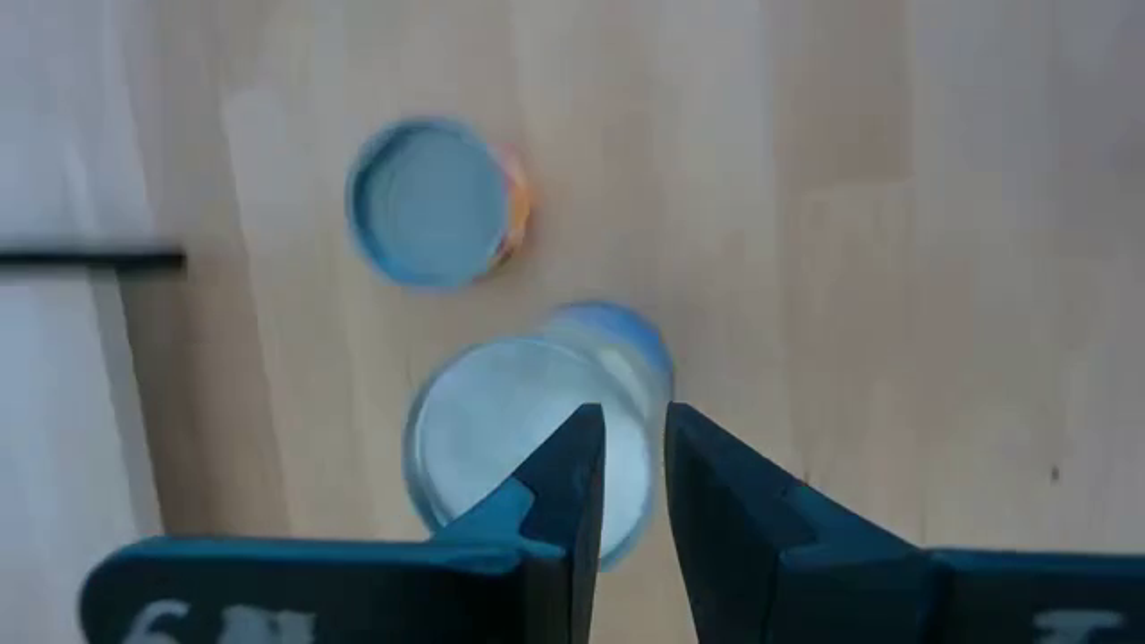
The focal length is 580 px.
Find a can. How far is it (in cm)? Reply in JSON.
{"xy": [439, 195], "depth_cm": 21.5}
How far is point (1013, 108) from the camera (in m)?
0.198
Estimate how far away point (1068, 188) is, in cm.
19.8
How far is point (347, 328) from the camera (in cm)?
26.1
